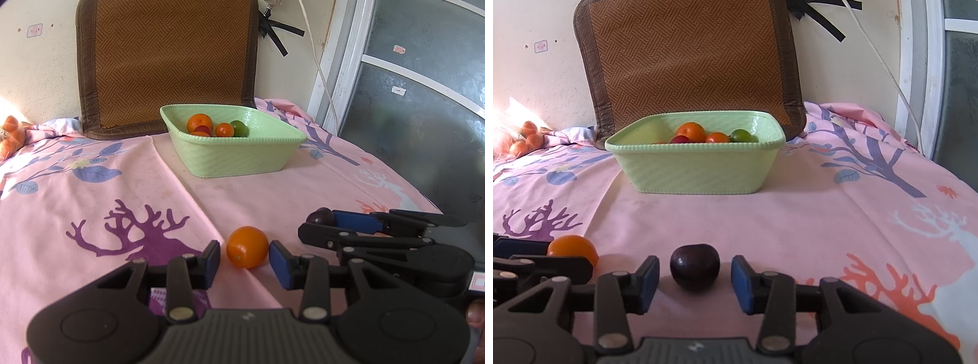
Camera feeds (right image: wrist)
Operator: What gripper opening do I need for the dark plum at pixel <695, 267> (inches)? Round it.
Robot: 1 inch
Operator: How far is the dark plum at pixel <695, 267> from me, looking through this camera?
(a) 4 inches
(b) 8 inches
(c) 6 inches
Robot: c
